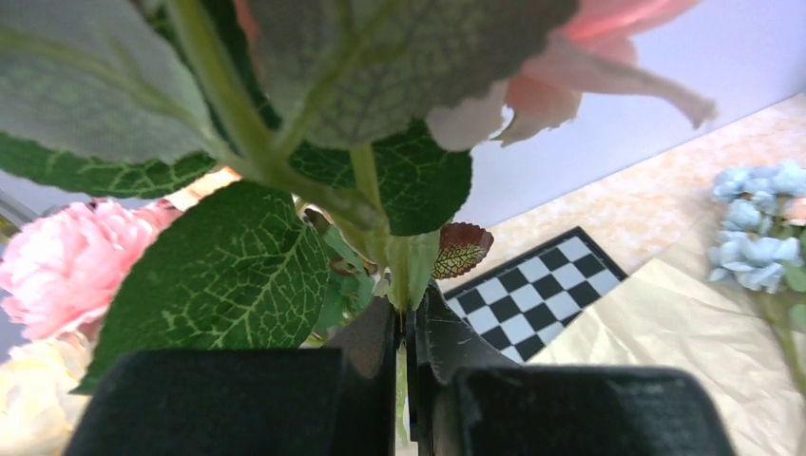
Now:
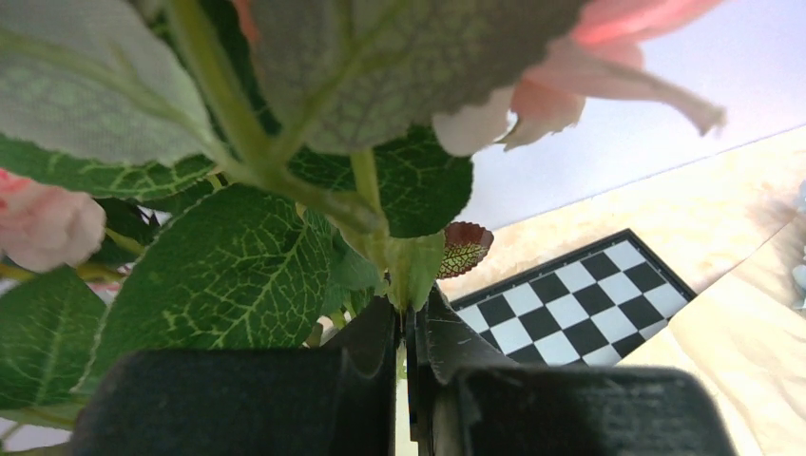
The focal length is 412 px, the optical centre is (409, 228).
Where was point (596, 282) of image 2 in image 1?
[550, 273]
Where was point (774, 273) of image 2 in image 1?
[694, 253]
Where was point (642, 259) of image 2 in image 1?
[588, 251]
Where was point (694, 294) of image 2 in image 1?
[626, 276]
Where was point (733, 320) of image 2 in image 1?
[654, 295]
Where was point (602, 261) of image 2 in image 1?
[555, 255]
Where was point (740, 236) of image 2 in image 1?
[671, 224]
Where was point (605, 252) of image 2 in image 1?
[559, 247]
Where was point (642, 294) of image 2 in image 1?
[586, 279]
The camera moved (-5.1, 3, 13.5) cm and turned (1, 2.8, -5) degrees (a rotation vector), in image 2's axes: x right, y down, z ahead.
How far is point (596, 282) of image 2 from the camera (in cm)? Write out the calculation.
In image 1: (550, 273)
Lens distortion: small
Without the rotation = (550, 273) rotated by (-1, -2.8, 5) degrees = (523, 291)
Shift in x = 523 − 596 = -73 px
Pixels from centre = 523 − 409 = 114 px
Depth = (focal length × move right − pixels from centre × move ahead) / shift = (412 × (-5.1) − 114 × 13.5) / (-73) = (-2101.2 − 1539) / (-73) = -3640.2 / (-73) = 49.9 cm
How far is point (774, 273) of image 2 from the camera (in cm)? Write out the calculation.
In image 1: (694, 253)
Lens distortion: small
Without the rotation = (694, 253) rotated by (-1, -2.8, 5) degrees = (662, 282)
Shift in x = 662 − 774 = -112 px
Pixels from centre = 662 − 409 = 253 px
Depth = (focal length × move right − pixels from centre × move ahead) / shift = (412 × (-5.1) − 253 × 13.5) / (-112) = (-2101.2 − 3415.5) / (-112) = -5516.7 / (-112) = 49.3 cm
